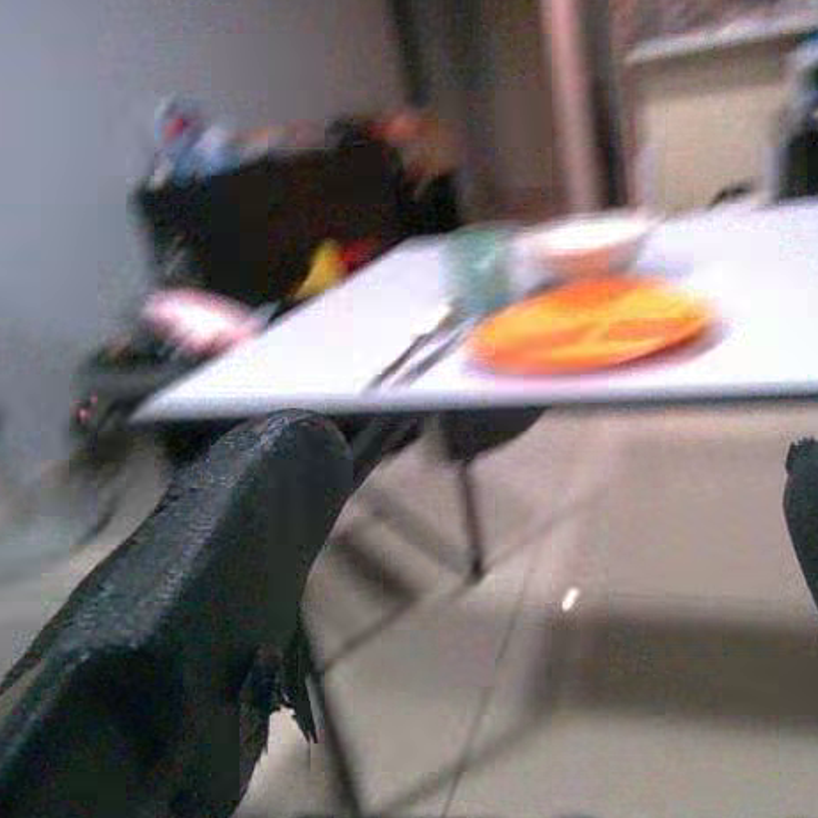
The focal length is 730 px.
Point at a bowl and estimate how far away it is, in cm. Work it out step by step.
Position in the image: (563, 256)
Edges: (526, 253), (646, 239)
Size in pixels = sqrt((646 - 526)^2 + (253 - 239)^2) = 121 px
True size: about 12.8 cm
Distance = focal length * true size / size in pixels = 730 * 12.8 / 121 = 77.2 cm
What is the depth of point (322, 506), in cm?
9.2
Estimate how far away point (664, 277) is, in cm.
80.3
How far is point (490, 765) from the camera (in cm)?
103.5
